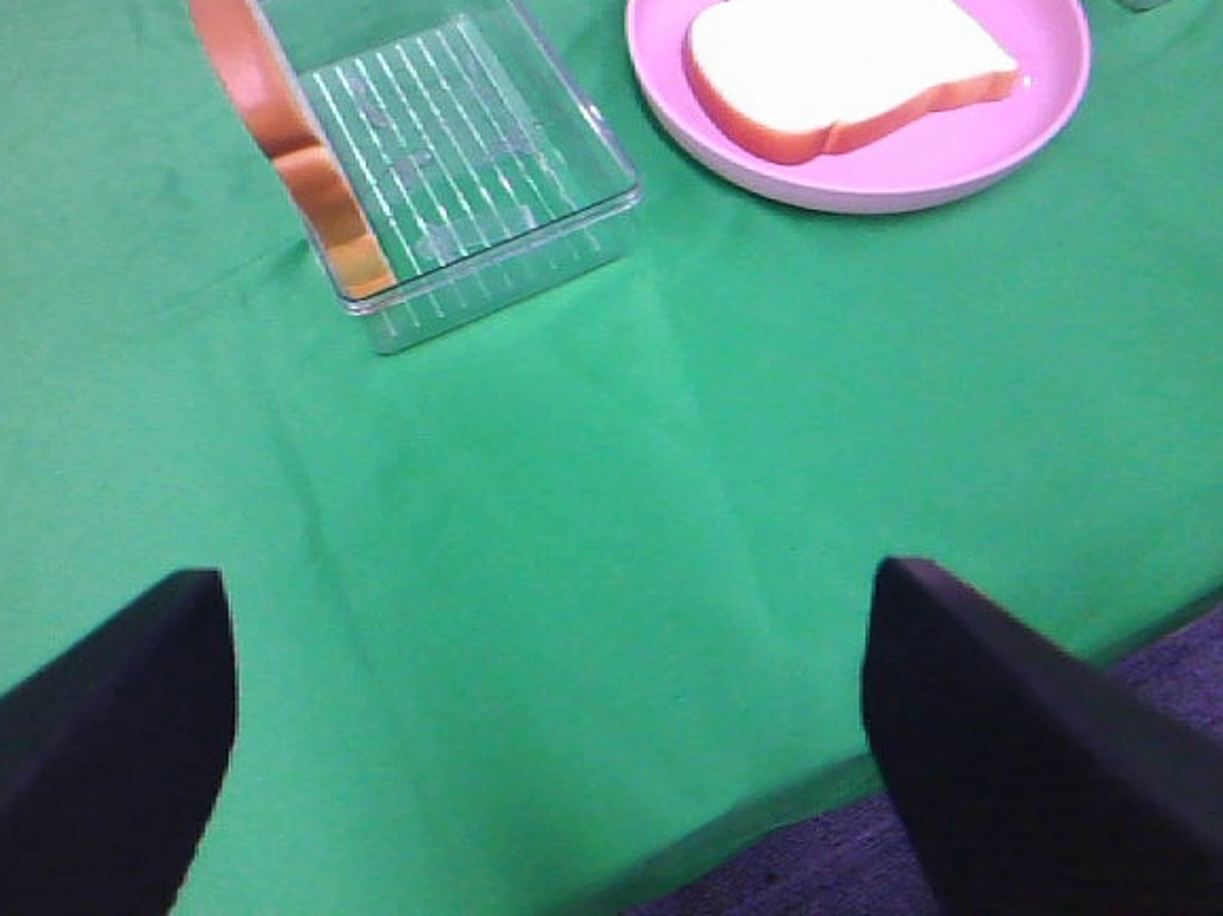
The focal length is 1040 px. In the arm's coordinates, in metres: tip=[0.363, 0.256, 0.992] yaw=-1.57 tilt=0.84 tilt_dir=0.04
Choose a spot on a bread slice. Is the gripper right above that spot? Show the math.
Bread slice: pixel (838, 47)
Spot straight below the gripper: (564, 813)
Gap right in the image ≈ 0.130 m
Gap up in the image ≈ 0.328 m
Image right, in the arm's axes = (cos(yaw), sin(yaw)) = (cos(-1.57), sin(-1.57)) = (0.001, -1.000)
Image up, in the arm's axes = (-sin(yaw), cos(yaw)) = (1.000, 0.001)
Move = gap right × image right + gap up × image up = 0.130 × (0.001, -1.000) + 0.328 × (1.000, 0.001) = (0.328, -0.130) m
New position = tip + move = (0.363, 0.256) + (0.328, -0.130) = (0.691, 0.126) m
Length of the move = √(0.328² + (-0.130)²) = 0.353 m
Lined up (within 0.02 m)? 0.353 ≥ 0.02, so no
